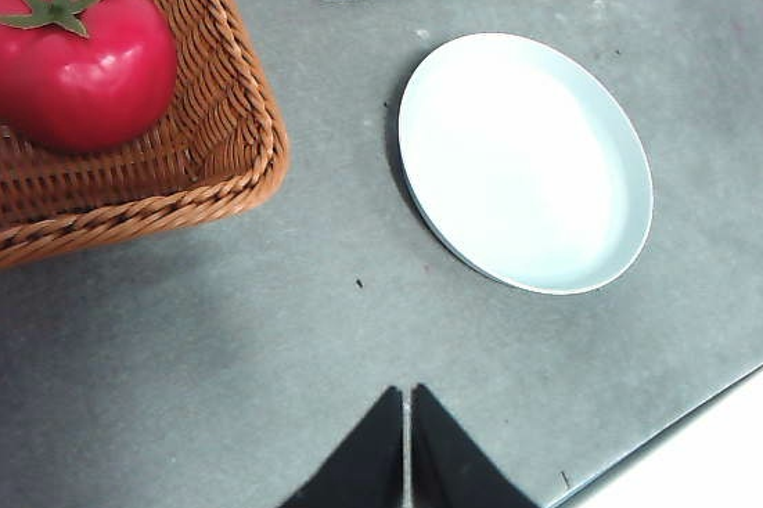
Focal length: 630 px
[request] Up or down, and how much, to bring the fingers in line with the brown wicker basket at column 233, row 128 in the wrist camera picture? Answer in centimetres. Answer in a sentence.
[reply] That's 2.1 centimeters up, gripper frame.
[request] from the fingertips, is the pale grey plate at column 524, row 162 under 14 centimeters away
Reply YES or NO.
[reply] NO
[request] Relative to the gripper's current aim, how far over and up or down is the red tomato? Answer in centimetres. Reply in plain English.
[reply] 13.5 centimeters left and 5.6 centimeters up in the gripper's own frame.
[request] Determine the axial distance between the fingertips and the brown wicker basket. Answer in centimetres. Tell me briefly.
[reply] 20.3 centimeters in the pointing direction.
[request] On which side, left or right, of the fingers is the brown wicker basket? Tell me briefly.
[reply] Hmm, left.
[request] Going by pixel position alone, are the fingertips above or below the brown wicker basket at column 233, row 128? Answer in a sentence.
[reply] The fingertips appear below the brown wicker basket at column 233, row 128 in the picture.
